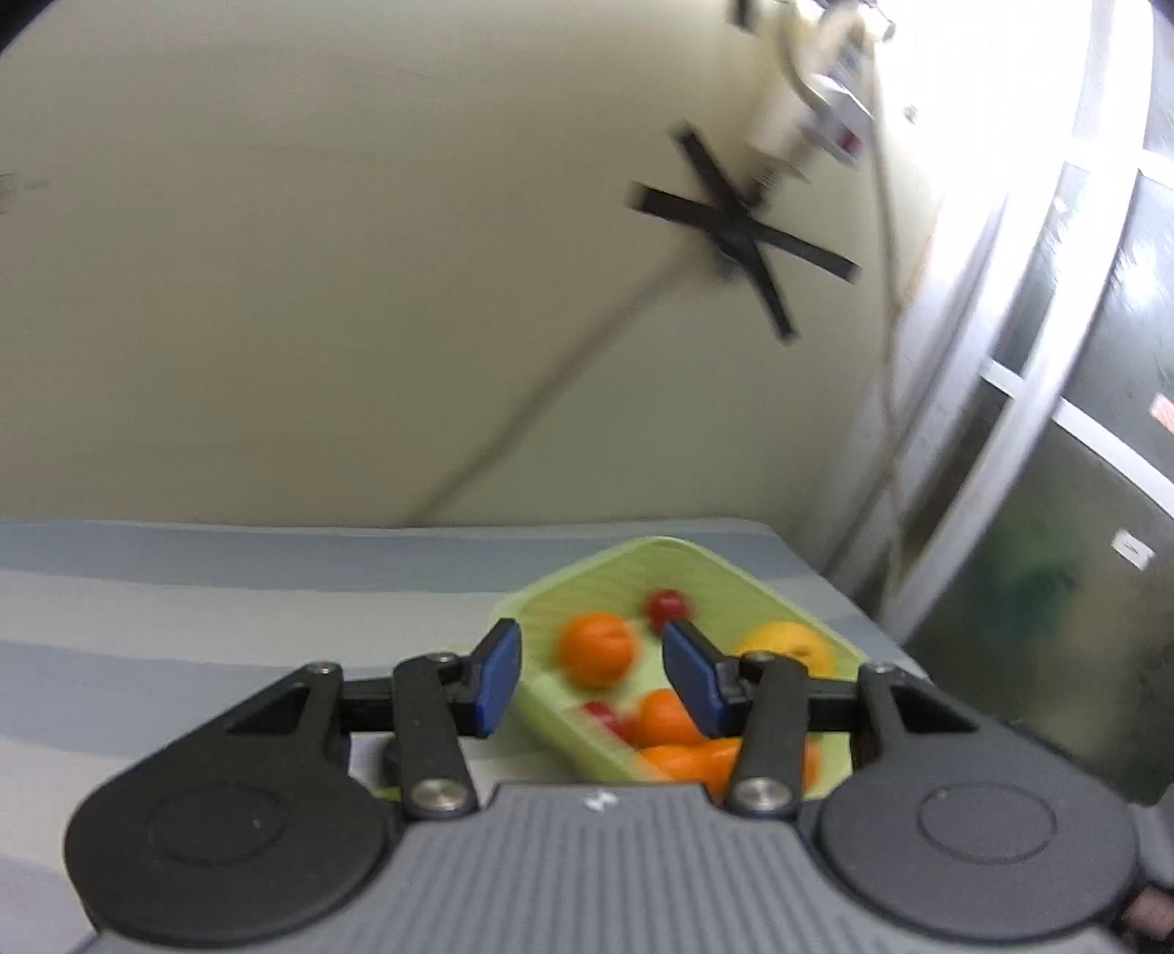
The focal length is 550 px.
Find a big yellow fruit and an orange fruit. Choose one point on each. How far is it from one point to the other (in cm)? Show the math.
Big yellow fruit: pixel (784, 637), depth ≈ 27.1 cm
Orange fruit: pixel (596, 647), depth ≈ 26.8 cm
Difference across the image ≈ 9.9 cm
Depth difference = 27.1 - 26.8 = 0.3 cm
Total distance = √(difference across the image² + depth difference²) = √(9.9² + 0.3²) = 9.9 cm
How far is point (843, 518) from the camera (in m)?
0.564
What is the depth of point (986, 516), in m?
0.413
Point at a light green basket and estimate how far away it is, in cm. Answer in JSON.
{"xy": [613, 581], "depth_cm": 31.8}
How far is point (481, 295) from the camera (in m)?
0.308
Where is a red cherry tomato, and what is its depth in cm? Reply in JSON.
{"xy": [666, 604], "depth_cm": 33.0}
